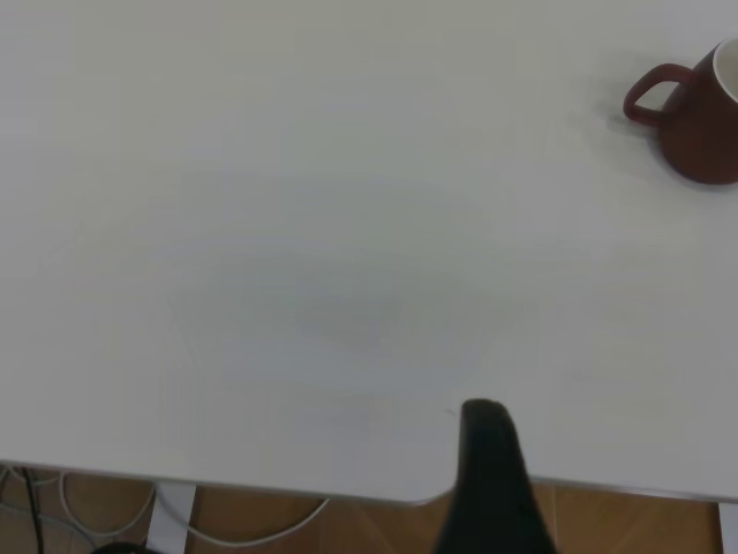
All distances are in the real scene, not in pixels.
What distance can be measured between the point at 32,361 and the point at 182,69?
8.74 inches

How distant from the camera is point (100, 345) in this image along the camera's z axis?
418mm

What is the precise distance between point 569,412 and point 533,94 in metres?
0.229

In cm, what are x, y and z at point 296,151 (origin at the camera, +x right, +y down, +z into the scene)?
(-5.4, -9.1, 48.0)

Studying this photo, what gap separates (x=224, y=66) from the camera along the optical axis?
501 millimetres

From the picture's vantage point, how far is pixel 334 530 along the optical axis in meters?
1.020

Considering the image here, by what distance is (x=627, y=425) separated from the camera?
428 mm

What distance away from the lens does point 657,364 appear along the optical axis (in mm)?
444

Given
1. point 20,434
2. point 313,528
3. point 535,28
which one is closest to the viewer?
point 20,434

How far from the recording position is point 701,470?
422 mm

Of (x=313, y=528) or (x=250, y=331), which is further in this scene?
(x=313, y=528)

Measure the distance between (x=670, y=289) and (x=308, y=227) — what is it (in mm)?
240

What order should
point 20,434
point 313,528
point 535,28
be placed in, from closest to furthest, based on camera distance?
1. point 20,434
2. point 535,28
3. point 313,528

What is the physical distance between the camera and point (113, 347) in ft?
1.371

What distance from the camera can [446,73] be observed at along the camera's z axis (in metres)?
0.512

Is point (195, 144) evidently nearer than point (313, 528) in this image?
Yes

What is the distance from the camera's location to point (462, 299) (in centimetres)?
45.0

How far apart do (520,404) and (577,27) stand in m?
0.294

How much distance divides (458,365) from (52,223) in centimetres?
26.6

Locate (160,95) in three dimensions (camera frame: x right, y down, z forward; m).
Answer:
(-0.147, -0.130, 0.487)

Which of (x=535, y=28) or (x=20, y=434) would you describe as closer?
(x=20, y=434)

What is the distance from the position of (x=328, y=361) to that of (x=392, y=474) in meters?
0.077

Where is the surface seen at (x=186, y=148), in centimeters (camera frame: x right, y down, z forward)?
(-12.7, -9.2, 47.3)
